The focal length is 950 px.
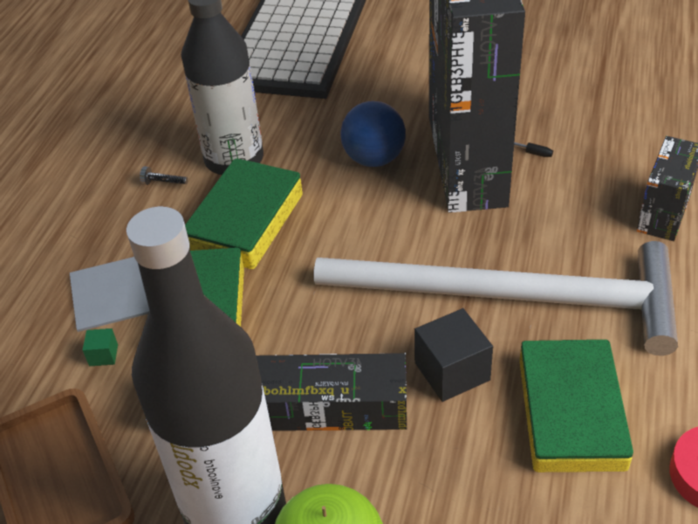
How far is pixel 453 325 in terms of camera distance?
2.529ft

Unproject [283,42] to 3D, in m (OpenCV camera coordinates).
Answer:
(-0.077, -0.261, 1.128)

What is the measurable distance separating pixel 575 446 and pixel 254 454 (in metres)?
0.250

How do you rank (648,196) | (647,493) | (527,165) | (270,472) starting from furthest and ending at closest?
(527,165) → (648,196) → (647,493) → (270,472)

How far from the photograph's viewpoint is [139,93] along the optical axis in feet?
3.617

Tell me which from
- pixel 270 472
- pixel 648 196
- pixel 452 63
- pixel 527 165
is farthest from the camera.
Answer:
pixel 527 165

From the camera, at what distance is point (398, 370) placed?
2.459 ft

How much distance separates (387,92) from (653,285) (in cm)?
40.0

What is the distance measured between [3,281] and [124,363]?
169 millimetres

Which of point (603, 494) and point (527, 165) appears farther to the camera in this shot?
point (527, 165)

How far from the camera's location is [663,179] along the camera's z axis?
2.788ft

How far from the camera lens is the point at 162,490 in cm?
73.3

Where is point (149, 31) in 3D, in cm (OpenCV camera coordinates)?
(-25.0, -28.9, 119.3)

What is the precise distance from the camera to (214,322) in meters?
0.548

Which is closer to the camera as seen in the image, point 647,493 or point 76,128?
point 647,493

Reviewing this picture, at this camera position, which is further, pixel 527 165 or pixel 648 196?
pixel 527 165

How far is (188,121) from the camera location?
1.058 metres

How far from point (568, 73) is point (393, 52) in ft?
0.673

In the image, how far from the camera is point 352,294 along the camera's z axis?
2.832 ft

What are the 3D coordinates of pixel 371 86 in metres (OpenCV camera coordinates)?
(0.025, -0.201, 1.085)

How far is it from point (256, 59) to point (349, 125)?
215mm

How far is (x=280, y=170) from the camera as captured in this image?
0.945m

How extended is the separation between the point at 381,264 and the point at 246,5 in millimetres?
523
